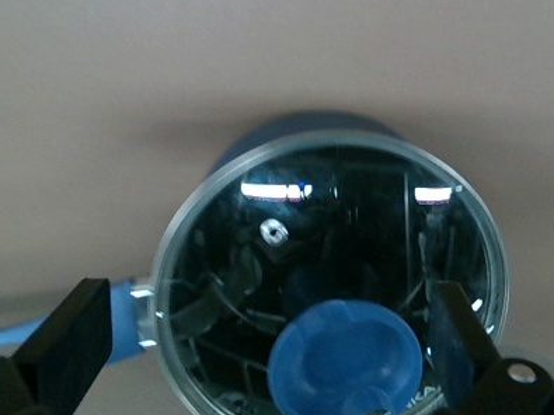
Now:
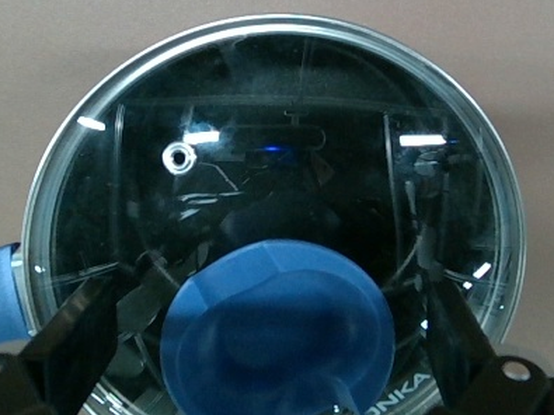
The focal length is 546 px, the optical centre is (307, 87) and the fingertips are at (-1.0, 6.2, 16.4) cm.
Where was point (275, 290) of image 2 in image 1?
[345, 331]
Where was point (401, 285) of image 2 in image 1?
[411, 314]
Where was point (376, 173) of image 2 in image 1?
[395, 227]
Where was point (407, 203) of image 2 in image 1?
[418, 252]
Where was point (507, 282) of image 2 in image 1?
[495, 312]
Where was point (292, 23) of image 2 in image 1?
[339, 135]
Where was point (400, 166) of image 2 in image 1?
[415, 221]
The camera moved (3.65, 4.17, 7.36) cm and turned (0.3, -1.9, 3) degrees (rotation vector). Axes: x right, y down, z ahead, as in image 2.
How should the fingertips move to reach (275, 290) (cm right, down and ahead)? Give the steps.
Same point in image 1: (345, 331)
Lens distortion: small
With the camera's turn undone = (345, 331) rotated by (-0.3, 1.9, -3) degrees = (376, 332)
Shift in x = 376 − 275 = 101 px
Pixels from centre = 376 − 307 = 69 px
Depth = (focal length × move right − pixels from centre × move ahead) / shift = (546 × 3.65 − 69 × 7.36) / 101 = (1992.9 − 507.84) / 101 = 1485.06 / 101 = 14.7 cm
Right of the camera = (x − centre x) × depth / focal length = (275 − 307) × 14.7 / 546 = -0.9 cm
Down from the camera = (y − centre y) × depth / focal length = (290 − 87) × 14.7 / 546 = 5.5 cm
Offset = (right, down, depth) − fingertips = (-0.9, 5.5, 14.7) − (-1.0, 6.2, 16.4) = (0.1, -0.7, -1.7) cm
Would closing now pinch that exact spot? yes
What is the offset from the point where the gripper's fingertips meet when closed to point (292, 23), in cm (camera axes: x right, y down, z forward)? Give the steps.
Same point in image 1: (339, 135)
Lens distortion: small
With the camera's turn undone = (339, 135) rotated by (-0.3, 1.9, -3) degrees = (360, 136)
Shift in y = 136 − 23 = 113 px
Pixels from centre = 136 − 87 = 49 px
Depth = (focal length × move down − pixels from centre × move ahead) / shift = (546 × 4.17 − 49 × 7.36) / 113 = (2276.82 − 360.64) / 113 = 1916.18 / 113 = 17.0 cm
Right of the camera = (x − centre x) × depth / focal length = (292 − 307) × 17.0 / 546 = -0.5 cm
Down from the camera = (y − centre y) × depth / focal length = (23 − 87) × 17.0 / 546 = -2.0 cm
Offset = (right, down, depth) − fingertips = (-0.5, -2.0, 17.0) − (-1.0, 6.2, 16.4) = (0.5, -8.2, 0.6) cm
Would closing now pinch that exact spot? no
